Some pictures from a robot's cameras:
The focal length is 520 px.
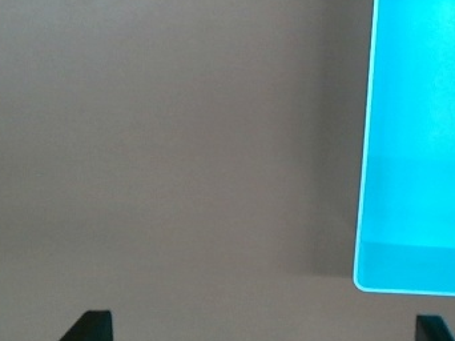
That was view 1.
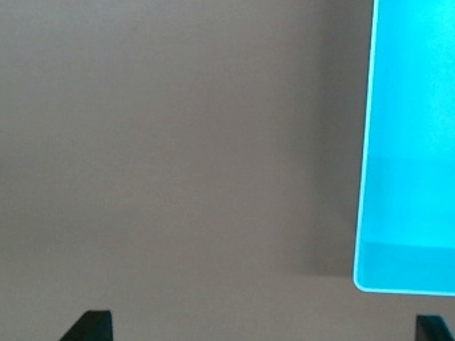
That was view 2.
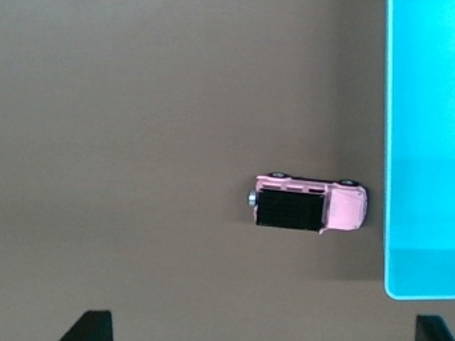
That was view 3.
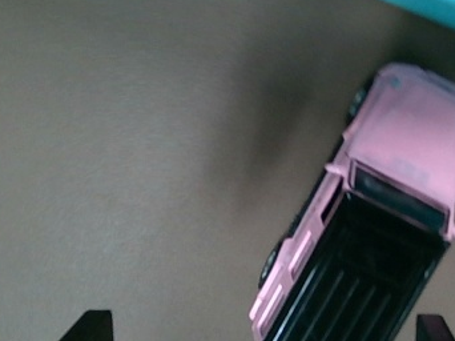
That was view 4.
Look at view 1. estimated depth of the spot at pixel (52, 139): 25.1 in.
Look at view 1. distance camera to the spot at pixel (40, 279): 27.1 in.
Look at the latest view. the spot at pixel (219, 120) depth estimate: 8.8 in.
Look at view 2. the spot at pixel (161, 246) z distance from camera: 25.5 in.
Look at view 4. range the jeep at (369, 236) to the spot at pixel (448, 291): 3.1 in.
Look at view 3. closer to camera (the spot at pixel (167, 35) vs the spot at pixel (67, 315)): The spot at pixel (167, 35).
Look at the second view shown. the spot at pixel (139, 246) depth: 25.7 in.
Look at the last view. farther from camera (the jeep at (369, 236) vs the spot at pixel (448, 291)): The spot at pixel (448, 291).
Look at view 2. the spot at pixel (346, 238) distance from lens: 23.7 in.
